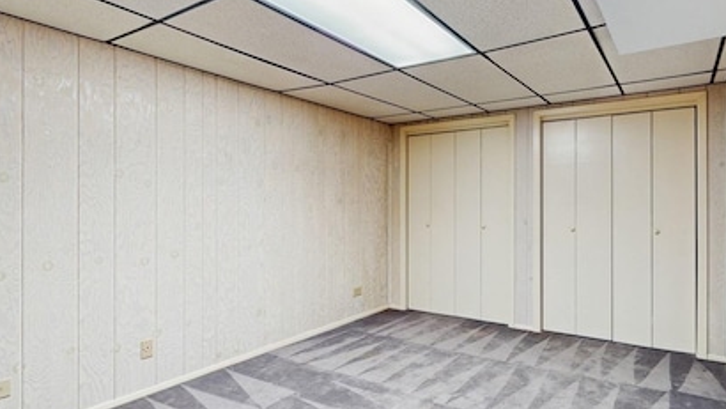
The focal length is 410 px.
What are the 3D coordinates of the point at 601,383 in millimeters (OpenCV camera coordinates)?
(1734, 1290, 2770)

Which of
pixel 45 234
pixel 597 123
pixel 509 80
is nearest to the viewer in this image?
pixel 45 234

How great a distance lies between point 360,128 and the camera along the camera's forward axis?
4780 mm

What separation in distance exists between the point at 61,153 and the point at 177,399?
1700 mm

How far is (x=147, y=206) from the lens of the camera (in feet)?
10.1

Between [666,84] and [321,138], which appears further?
[321,138]

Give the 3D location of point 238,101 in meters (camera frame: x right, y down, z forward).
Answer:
(-0.98, -0.85, 3.59)

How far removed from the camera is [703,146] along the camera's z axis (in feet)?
10.3

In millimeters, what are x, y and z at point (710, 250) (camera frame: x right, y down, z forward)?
(2945, 387, 3102)

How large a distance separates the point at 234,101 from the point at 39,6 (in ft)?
4.49

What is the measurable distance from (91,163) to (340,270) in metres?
2.46

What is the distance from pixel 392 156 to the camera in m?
5.18

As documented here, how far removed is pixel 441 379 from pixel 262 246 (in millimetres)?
1895

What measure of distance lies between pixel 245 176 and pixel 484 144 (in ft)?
8.23

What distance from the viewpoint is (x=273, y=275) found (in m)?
3.90

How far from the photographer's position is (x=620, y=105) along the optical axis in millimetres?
3516

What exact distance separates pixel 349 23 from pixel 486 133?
2601 millimetres

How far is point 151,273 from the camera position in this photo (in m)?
3.12

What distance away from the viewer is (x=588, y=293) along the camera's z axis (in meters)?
3.74

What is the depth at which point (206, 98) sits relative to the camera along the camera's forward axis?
3.38 metres

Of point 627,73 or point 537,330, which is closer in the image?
point 627,73

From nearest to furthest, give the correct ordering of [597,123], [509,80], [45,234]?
[45,234]
[509,80]
[597,123]
